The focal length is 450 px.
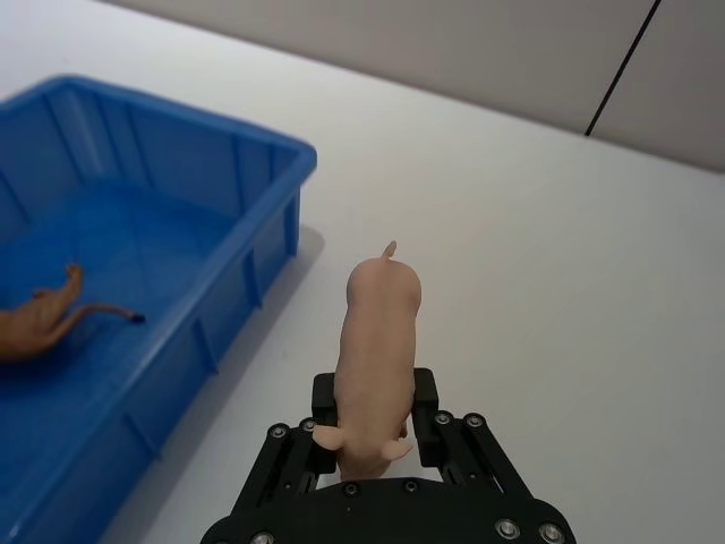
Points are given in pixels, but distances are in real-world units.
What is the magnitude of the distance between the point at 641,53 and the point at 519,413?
14.02 inches

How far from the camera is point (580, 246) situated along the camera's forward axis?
33.3cm

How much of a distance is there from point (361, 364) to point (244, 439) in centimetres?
9.3

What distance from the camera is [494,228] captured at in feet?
1.105

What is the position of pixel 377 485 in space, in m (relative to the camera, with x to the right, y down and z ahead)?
(0.005, 0.054, 0.112)

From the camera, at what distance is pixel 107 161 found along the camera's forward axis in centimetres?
30.8

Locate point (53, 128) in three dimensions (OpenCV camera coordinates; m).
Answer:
(-0.191, -0.090, 0.275)

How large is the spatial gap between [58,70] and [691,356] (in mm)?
575

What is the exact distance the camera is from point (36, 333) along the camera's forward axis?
0.211 meters

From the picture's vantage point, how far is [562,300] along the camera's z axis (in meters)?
0.294

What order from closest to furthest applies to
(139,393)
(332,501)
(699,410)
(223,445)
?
(332,501)
(139,393)
(223,445)
(699,410)

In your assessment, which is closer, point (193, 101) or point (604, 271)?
point (604, 271)

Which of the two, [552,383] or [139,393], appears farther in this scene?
[552,383]

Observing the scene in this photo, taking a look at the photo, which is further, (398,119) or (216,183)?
(398,119)

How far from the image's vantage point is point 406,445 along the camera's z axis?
5.83 inches

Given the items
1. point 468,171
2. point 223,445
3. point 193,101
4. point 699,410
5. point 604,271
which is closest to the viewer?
point 223,445

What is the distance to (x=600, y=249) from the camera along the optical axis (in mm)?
334

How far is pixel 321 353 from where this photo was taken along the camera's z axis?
24.7 cm

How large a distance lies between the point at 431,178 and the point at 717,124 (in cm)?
28.0

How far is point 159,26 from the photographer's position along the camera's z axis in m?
0.519

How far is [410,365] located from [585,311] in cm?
18.5

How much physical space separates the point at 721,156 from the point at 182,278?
0.495 meters

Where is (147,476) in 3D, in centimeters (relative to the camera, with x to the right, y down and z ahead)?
(-9.4, 9.0, 19.6)
